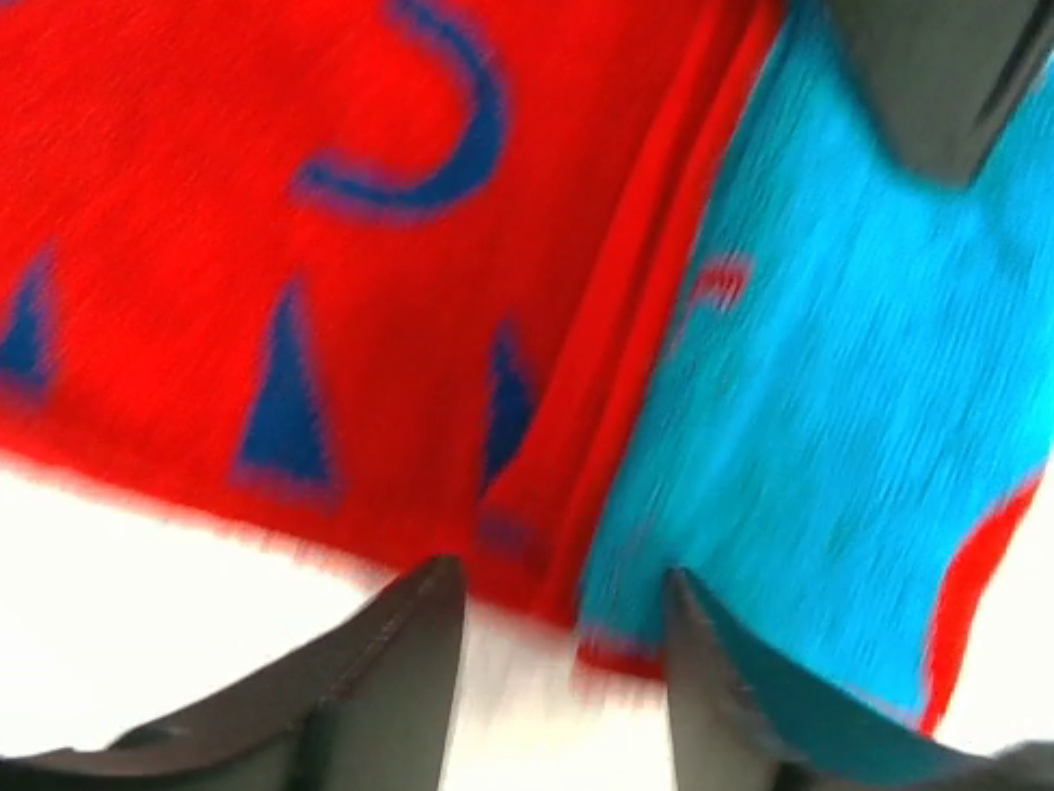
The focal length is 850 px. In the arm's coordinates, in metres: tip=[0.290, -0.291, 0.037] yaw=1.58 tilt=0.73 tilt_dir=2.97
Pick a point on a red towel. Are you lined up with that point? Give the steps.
Red towel: at (301, 247)
Going straight down, the gripper lands at: (551, 564)
Gap right in the image ≈ -0.043 m
Gap up in the image ≈ 0.058 m
Image right, in the arm's axes = (cos(yaw), sin(yaw)) = (cos(1.58), sin(1.58)) = (-0.009, 1.000)
Image up, in the arm's axes = (-sin(yaw), cos(yaw)) = (-1.000, -0.009)
Move = gap right × image right + gap up × image up = -0.043 × (-0.009, 1.000) + 0.058 × (-1.000, -0.009) = (-0.058, -0.044) m
Goal = tip + move = (0.290, -0.291) + (-0.058, -0.044) = (0.232, -0.335) m
Length of the move = √((-0.058)² + (-0.044)²) = 0.073 m
Lined up (within 0.02 m)? 0.073 ≥ 0.02, so no
